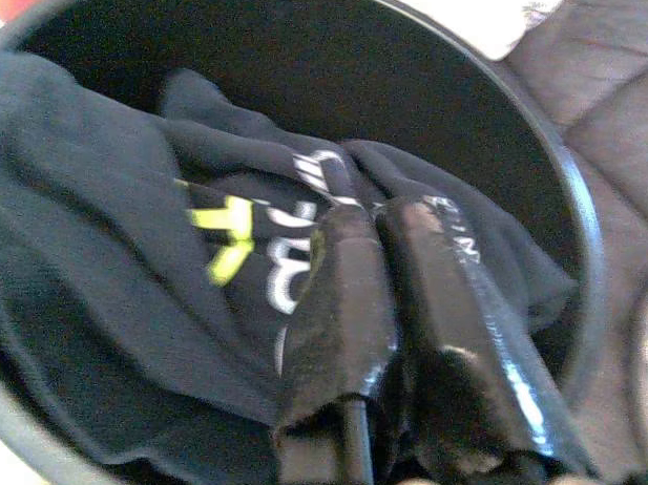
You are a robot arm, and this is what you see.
Range to pixel (490, 29)?
24.1 inches or so.
In this image, is pixel (601, 69) over 70 inches away from the camera?
no
Taking depth into account, what's the distance between pixel (541, 15) and pixel (601, 69)?
Around 6.3 inches, point to point.
How far does the camera sit from pixel (178, 472)?
4.2 inches.
